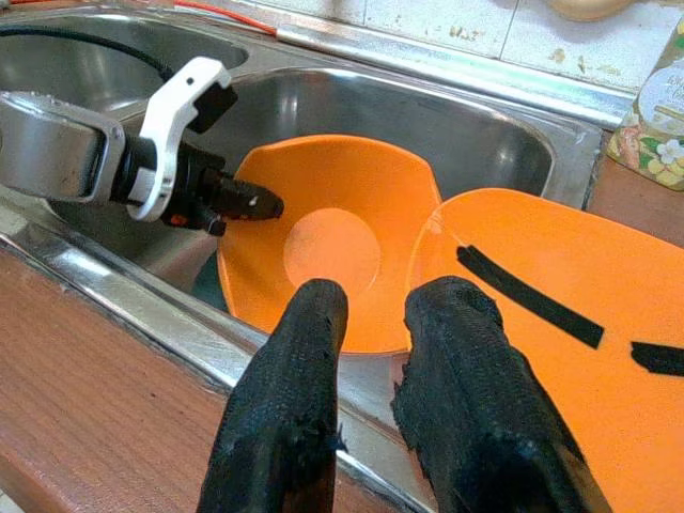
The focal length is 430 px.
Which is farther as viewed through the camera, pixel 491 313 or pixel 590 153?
pixel 590 153

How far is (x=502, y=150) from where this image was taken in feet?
1.462

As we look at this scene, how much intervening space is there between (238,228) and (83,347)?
18.7 cm

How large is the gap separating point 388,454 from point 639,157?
1.202 feet

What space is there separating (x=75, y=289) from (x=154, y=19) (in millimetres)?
563

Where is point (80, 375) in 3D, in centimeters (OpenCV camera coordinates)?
(-11.0, 5.3, 18.2)

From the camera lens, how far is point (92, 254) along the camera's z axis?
0.790 ft

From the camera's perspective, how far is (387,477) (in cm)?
15.5

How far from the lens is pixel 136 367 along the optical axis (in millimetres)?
188

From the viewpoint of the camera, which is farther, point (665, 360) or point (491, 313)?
point (665, 360)

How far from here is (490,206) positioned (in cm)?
27.1

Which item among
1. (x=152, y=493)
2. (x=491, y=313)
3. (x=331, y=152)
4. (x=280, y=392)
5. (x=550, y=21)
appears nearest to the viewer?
(x=280, y=392)

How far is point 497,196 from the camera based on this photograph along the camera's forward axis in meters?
0.276

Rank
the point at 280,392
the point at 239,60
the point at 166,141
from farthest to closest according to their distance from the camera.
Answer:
the point at 239,60, the point at 166,141, the point at 280,392

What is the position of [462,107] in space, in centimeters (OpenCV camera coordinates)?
(13.6, -16.1, 47.5)

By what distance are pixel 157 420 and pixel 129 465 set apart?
0.018 meters

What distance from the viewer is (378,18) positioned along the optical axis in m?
0.575

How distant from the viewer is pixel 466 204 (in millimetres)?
268

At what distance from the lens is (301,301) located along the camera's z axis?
3.59 inches

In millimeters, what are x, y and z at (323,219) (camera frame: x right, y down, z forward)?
(-17, -31, 416)

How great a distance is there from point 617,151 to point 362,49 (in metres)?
0.335

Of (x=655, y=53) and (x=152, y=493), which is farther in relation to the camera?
(x=655, y=53)
